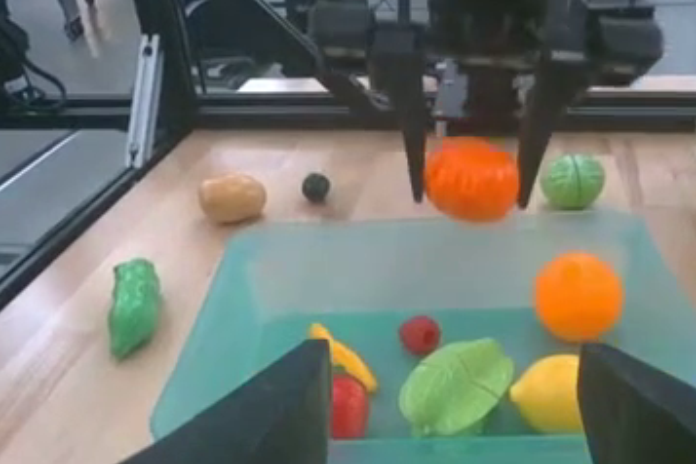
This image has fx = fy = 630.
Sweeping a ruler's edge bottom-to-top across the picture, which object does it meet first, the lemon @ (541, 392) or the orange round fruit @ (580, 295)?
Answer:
the lemon
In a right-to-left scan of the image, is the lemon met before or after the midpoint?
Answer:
before
